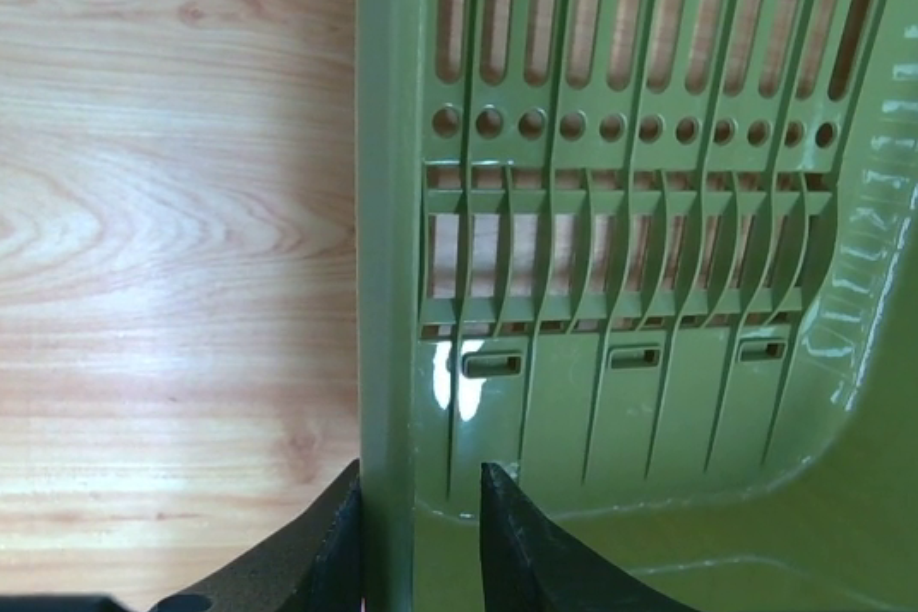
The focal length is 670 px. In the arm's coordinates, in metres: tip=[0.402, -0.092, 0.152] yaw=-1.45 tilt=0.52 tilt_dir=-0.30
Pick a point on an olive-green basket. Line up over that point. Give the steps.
Olive-green basket: at (663, 222)
Where the gripper would land: (350, 311)
Error right in the picture ~ 0.124 m
Error up in the picture ~ 0.035 m
Picture right, in the arm's axes = (cos(yaw), sin(yaw)) = (cos(-1.45), sin(-1.45)) = (0.121, -0.993)
Picture up, in the arm's axes = (-sin(yaw), cos(yaw)) = (0.993, 0.121)
Move = error right * picture right + error up * picture up = 0.124 * (0.121, -0.993) + 0.035 * (0.993, 0.121) = (0.050, -0.119) m
New position = tip + move = (0.402, -0.092) + (0.050, -0.119) = (0.452, -0.211) m
Distance to move = sqrt(0.050**2 + (-0.119)**2) = 0.129 m
Lined up to begin with (within 0.02 m)? 0.129 >= 0.02, so no
